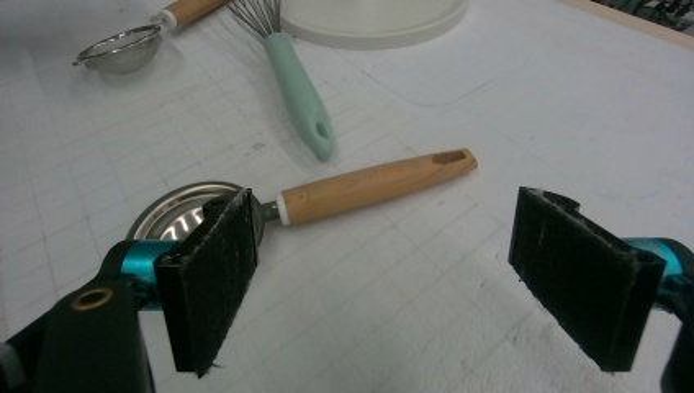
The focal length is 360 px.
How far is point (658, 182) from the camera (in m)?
0.214
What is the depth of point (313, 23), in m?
0.328
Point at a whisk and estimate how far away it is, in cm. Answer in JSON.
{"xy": [305, 97], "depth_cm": 24.0}
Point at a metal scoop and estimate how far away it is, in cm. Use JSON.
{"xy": [118, 54], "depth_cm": 27.1}
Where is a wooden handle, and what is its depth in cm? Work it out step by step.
Pixel: (347, 192)
Opposite edges: (282, 209), (475, 159)
Size in the image = sqrt((475 - 282)^2 + (209 - 159)^2) = 199 px
Real size ≈ 11.8 cm
Depth = focal length * real size / size in the image = 360 * 11.8 / 199 = 21.3 cm
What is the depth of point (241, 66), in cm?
30.7
